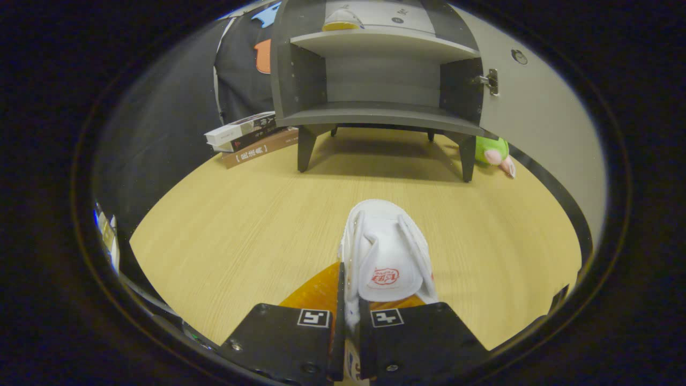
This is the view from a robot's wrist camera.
Is it the shoe cabinet @ [378, 69] or the bench @ [241, 214] that's farther from the camera? Tell me briefly.
Probably the shoe cabinet.
What depth does the camera see the point at [296, 226] at, in cm? Answer in a sentence.
It's about 22.6 cm away.
The point at [202, 204] farther than the point at [291, 241] by, in cm? Tell me briefly.
7.0 cm more distance.
Let me know the depth of the point at [409, 91]. I need it in cm. Tell me briefly.
Roughly 40.1 cm.
Camera-to-point at [222, 303] range, in cm? Tell me briefly.
Approximately 11.6 cm.
Report the depth value at the point at [303, 96]. I need it in cm. Answer in a sentence.
I'd estimate 28.8 cm.
